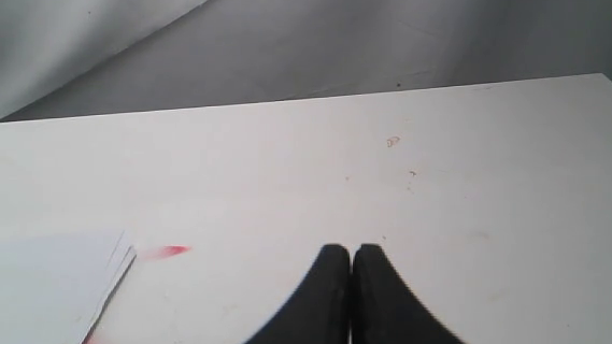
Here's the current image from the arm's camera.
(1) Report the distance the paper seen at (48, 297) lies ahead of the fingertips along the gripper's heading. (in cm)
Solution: Approx. 24.1 centimeters.
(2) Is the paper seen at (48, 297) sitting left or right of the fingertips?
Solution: Hmm, left.
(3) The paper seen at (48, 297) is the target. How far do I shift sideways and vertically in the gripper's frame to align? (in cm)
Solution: Move 21.9 centimeters left and 16.1 centimeters down.
